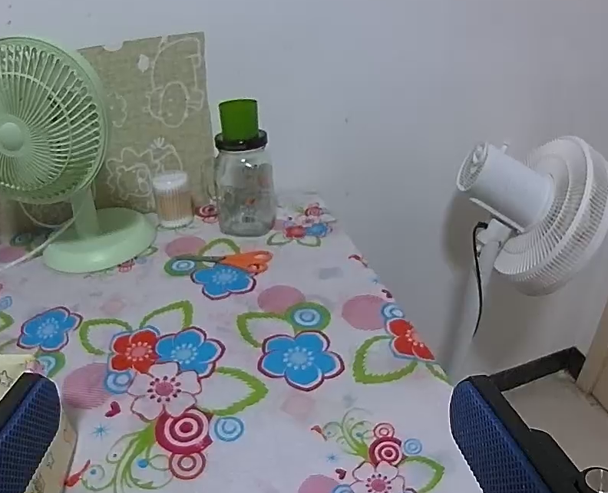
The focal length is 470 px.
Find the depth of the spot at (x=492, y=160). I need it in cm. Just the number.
70.3
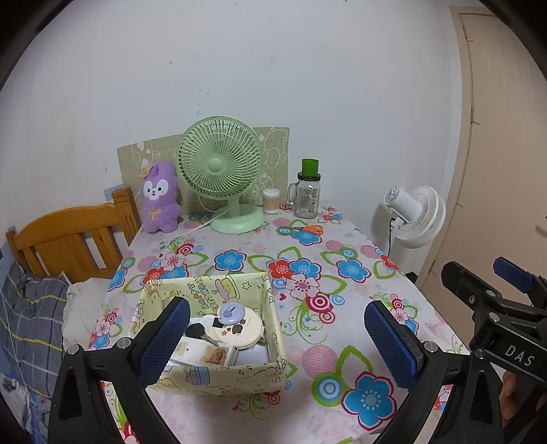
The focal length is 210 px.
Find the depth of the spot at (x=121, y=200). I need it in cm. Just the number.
56.0
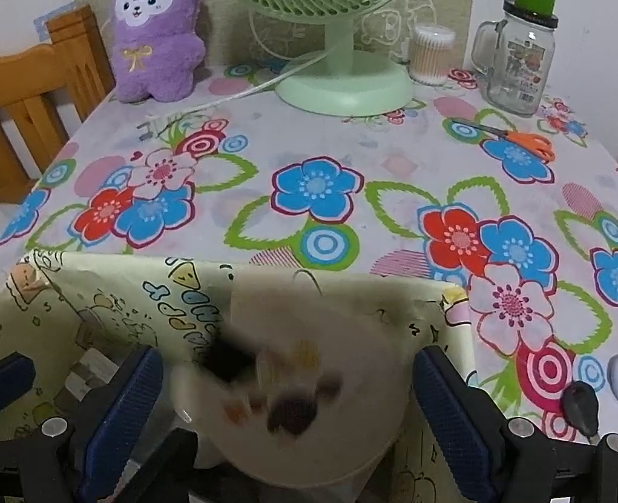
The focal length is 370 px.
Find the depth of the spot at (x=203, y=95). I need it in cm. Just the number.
43.7
